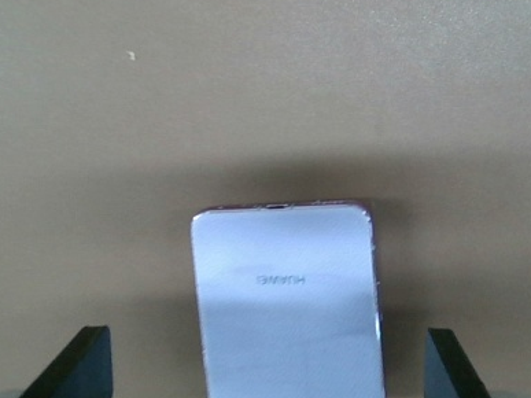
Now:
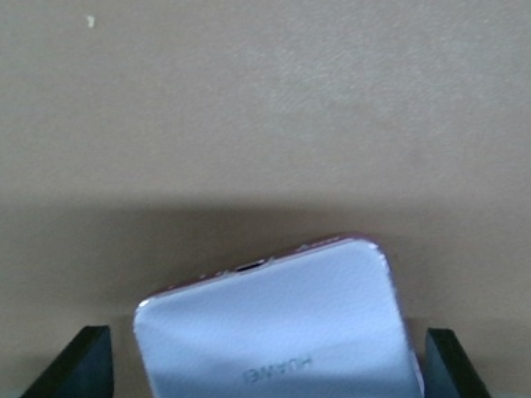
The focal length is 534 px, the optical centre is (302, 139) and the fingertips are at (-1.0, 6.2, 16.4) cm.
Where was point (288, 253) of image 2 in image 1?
[305, 204]
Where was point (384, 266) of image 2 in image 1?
[370, 229]
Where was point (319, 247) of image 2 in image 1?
[327, 205]
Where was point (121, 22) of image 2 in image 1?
[153, 53]
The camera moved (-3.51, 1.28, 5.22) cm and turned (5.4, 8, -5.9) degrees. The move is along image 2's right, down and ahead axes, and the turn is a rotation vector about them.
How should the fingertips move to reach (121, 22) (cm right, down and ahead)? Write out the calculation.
Match in image 1: (153, 53)
Lens distortion: small
With the camera's turn undone = (153, 53) rotated by (-5.4, -8, 5.9) degrees = (79, 82)
Parallax in y = 82 - 22 = 60 px
Pixels from centre = 82 - 139 = -57 px
Depth = (focal length · move down - pixels from centre · move ahead) / parallax = (534 · 1.28 - (-57) · 5.22) / 60 = (683.52 - (-297.54)) / 60 = 981.06 / 60 = 16.4 cm
Right of the camera = (x - centre x) · depth / focal length = (121 - 302) · 16.4 / 534 = -5.6 cm
Down from the camera = (y - centre y) · depth / focal length = (22 - 139) · 16.4 / 534 = -3.6 cm
From the fingertips = (right, down, depth) - fingertips = (-5.6, -3.6, 16.4) - (-1.0, 6.2, 16.4) = (-4.6, -9.8, 0.0) cm
Would closing now pinch that exact spot? no
